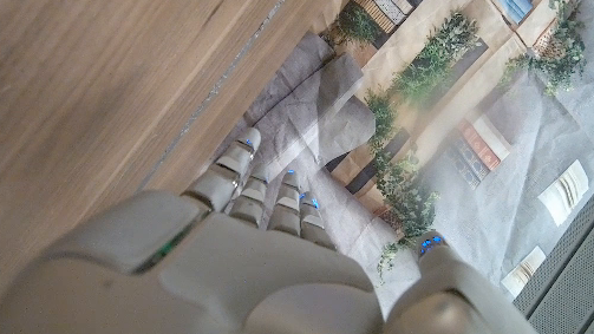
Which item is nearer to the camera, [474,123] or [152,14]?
[152,14]

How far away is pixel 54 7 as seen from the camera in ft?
0.405

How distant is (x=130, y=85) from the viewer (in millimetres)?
203

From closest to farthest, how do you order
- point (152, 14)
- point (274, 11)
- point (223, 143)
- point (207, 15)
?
1. point (152, 14)
2. point (207, 15)
3. point (274, 11)
4. point (223, 143)

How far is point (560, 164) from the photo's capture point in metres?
0.627

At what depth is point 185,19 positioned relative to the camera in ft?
0.677

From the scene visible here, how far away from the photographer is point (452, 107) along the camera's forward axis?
61.6 centimetres

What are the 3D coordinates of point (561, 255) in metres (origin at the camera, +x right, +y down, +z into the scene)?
(1.297, 0.401, 1.238)

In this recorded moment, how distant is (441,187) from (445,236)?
0.378ft

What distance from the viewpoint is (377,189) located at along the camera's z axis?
628 millimetres

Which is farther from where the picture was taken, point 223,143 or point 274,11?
point 223,143

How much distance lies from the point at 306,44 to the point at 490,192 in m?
0.559

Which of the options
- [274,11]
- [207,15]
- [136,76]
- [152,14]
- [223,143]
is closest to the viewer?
[152,14]

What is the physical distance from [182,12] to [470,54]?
66.2 cm

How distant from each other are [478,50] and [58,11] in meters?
0.751

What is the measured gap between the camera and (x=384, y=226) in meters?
0.656

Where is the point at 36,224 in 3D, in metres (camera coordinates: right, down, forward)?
(-0.205, 0.042, 0.217)

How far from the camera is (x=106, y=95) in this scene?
0.618 ft

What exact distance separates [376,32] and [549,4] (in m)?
0.441

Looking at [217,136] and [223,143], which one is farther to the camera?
[223,143]

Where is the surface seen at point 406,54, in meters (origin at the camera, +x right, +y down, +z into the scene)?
(0.254, -0.239, 0.599)

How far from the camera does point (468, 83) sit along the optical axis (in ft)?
2.015

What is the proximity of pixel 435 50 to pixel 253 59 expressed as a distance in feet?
1.485
